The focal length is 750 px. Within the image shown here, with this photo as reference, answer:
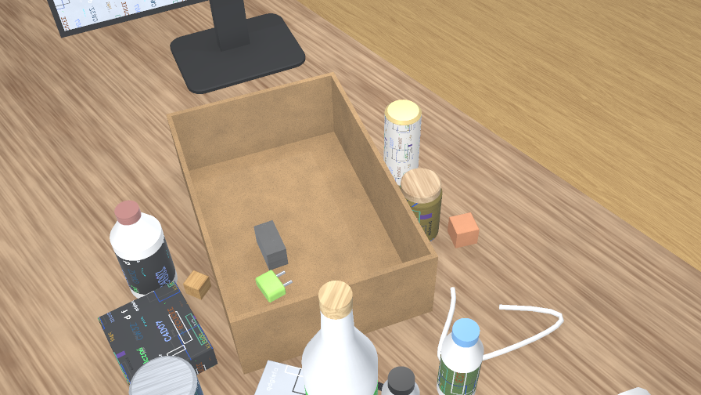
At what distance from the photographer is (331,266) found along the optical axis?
104.5 centimetres

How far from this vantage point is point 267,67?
133.3cm

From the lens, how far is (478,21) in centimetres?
268.3

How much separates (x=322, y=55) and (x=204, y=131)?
33.3 centimetres

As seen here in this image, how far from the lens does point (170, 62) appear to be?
53.70 inches

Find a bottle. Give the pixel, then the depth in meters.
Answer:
[339, 349], 0.694 meters

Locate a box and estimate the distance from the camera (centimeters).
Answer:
(156, 331), 93.9 centimeters

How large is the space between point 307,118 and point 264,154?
8.9 cm

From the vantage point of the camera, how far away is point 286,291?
1.02m

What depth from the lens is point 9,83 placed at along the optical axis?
4.377 ft

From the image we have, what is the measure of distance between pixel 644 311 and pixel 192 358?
58.9 cm

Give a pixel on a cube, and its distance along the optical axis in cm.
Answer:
(463, 230), 104.5 cm

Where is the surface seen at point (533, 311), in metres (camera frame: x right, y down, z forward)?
(0.244, 0.151, 0.993)

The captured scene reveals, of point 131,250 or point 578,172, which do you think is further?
point 578,172

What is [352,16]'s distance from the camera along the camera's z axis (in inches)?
107.20

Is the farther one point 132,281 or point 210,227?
point 210,227

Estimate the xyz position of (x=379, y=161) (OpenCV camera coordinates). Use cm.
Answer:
(4.0, -5.0, 101.7)

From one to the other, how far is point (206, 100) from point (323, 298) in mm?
722

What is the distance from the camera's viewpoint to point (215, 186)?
115.2cm

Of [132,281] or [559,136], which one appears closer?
[132,281]
